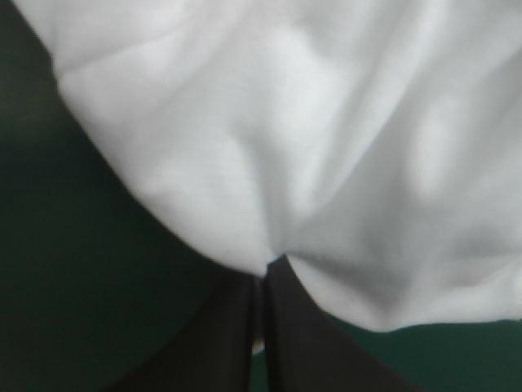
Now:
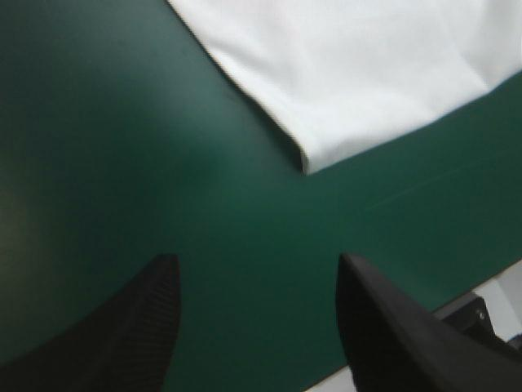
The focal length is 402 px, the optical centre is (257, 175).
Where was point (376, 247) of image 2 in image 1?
out of view
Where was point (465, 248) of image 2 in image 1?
out of view
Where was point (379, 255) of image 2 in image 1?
out of view
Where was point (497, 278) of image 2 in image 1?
out of view
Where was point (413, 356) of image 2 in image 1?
on the gripper
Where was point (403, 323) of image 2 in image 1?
on the gripper
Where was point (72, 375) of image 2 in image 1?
on the gripper
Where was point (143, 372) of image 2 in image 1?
on the gripper
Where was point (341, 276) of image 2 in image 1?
on the gripper
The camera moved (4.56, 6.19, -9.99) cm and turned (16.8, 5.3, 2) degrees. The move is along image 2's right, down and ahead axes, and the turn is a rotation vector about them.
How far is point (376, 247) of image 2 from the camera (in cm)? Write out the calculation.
In image 1: out of view, so can't triangulate
Estimated depth ≈ 26.2 cm
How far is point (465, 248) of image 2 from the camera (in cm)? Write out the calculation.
In image 1: out of view, so can't triangulate
Estimated depth ≈ 28.2 cm
